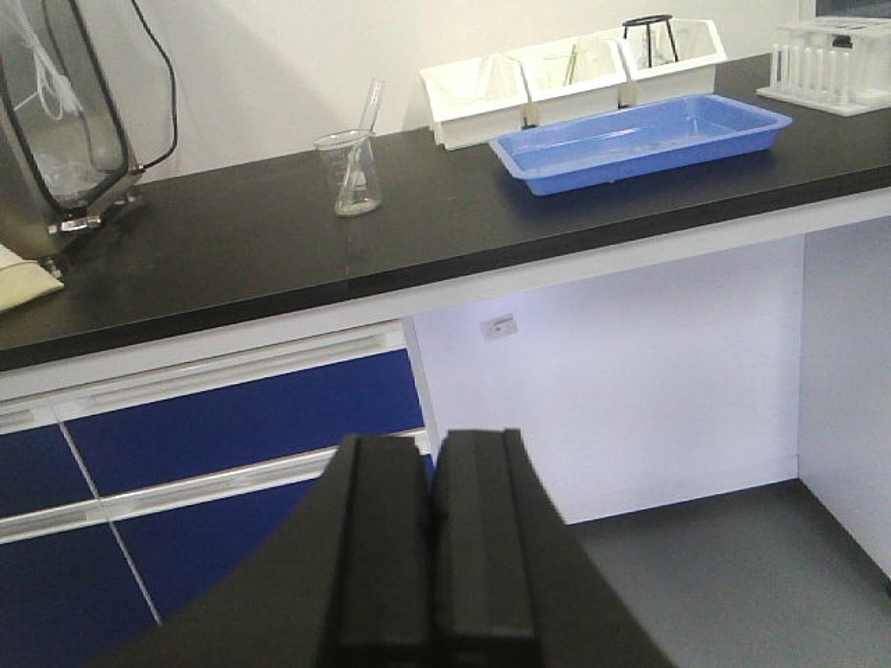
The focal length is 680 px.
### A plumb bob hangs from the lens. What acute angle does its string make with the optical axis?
approx. 62 deg

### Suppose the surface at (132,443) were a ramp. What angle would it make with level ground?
approx. 87 deg

